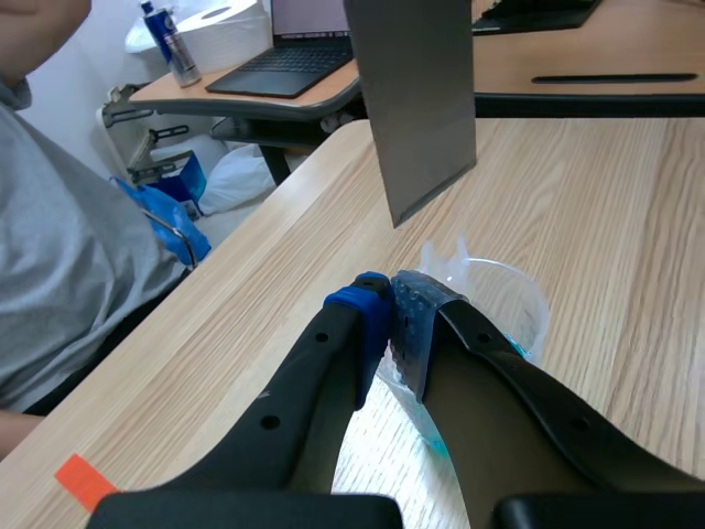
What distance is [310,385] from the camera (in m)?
0.07

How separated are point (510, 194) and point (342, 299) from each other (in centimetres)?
35.7

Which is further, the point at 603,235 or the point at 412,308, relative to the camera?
the point at 603,235

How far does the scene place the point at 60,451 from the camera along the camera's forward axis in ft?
1.12

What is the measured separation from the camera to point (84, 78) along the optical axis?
191.5cm

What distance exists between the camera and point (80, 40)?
194.2 cm

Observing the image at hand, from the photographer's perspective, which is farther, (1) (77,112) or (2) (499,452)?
(1) (77,112)

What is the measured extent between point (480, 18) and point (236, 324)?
74.7cm

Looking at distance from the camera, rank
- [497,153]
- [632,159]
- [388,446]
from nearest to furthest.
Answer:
[388,446] < [632,159] < [497,153]

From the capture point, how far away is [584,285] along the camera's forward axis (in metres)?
0.32

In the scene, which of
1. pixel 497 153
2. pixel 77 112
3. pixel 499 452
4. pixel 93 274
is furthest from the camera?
pixel 77 112

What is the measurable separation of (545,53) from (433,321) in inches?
26.41

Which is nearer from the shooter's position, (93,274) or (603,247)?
(603,247)

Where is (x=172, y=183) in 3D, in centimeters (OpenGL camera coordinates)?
(-82.3, 40.2, -193.3)

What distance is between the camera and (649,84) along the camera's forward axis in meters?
0.48

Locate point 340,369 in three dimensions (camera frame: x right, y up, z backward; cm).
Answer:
(-0.3, -1.9, -8.7)

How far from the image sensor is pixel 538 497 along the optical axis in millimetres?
45

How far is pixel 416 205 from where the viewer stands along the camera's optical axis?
0.16 m

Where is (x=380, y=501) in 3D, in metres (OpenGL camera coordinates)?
(0.003, -0.024, -0.044)

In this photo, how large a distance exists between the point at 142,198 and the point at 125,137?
63.8 cm

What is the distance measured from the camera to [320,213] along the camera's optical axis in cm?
48.3

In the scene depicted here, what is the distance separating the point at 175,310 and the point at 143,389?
0.295 feet
